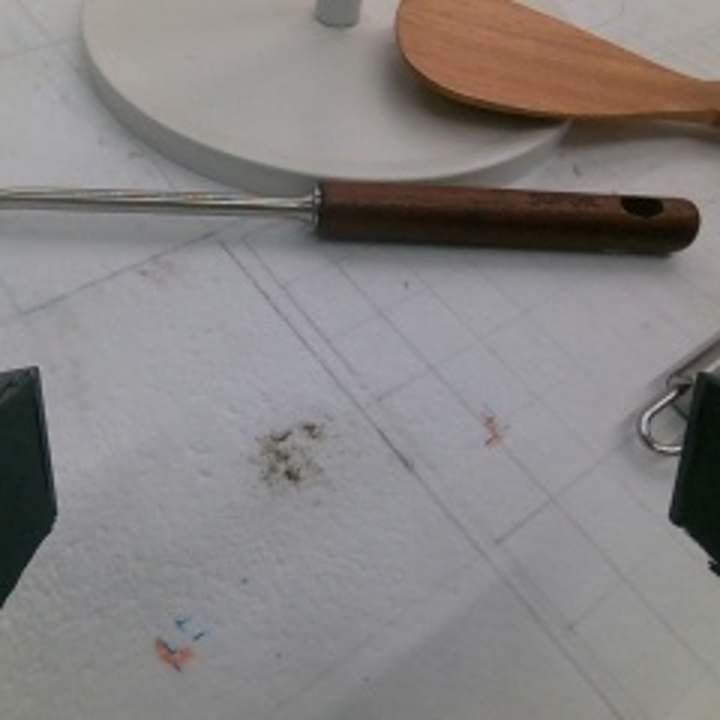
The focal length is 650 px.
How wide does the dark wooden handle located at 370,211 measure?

About 1.8 centimeters.

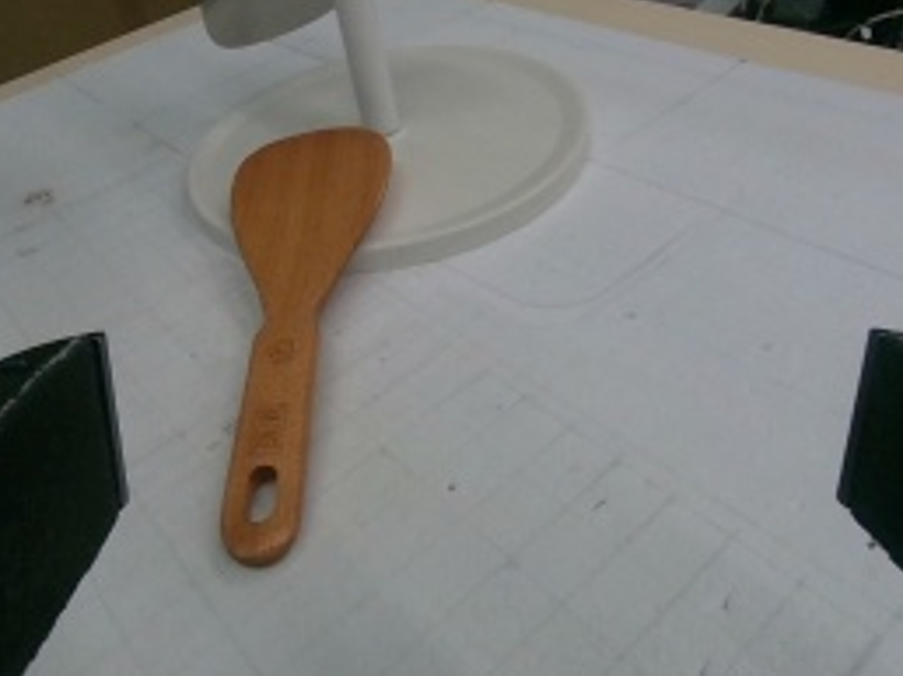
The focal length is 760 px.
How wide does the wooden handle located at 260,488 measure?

About 2.5 centimeters.

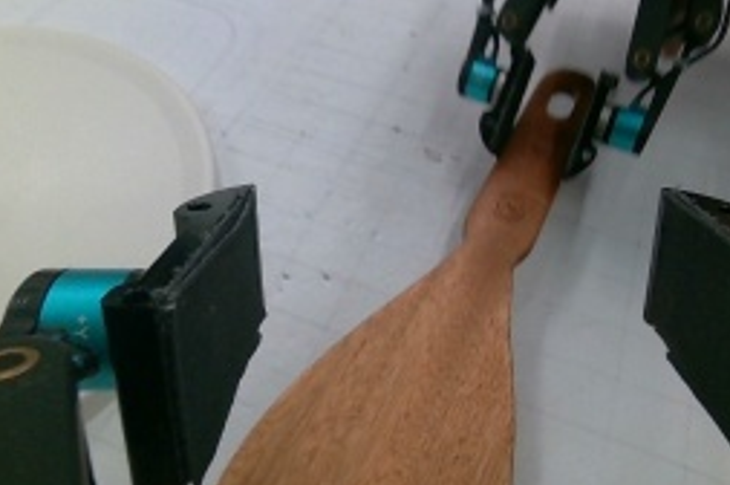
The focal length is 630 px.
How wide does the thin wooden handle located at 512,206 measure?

About 2.2 centimeters.

